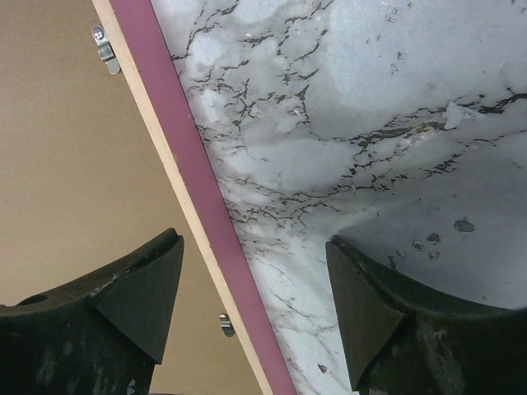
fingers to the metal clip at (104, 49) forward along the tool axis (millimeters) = 107
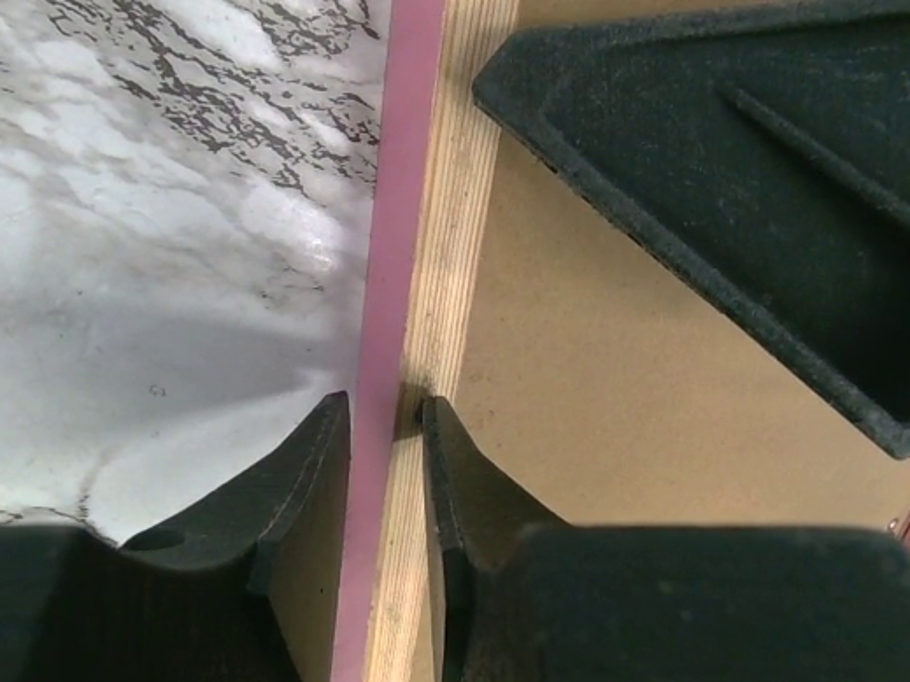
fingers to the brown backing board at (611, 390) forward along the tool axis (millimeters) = 33
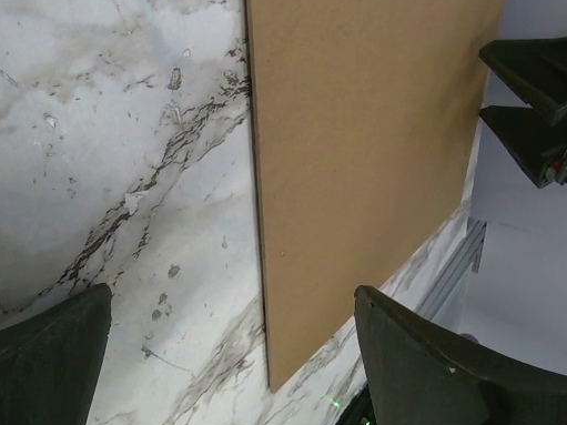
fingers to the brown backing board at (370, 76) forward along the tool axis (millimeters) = 140
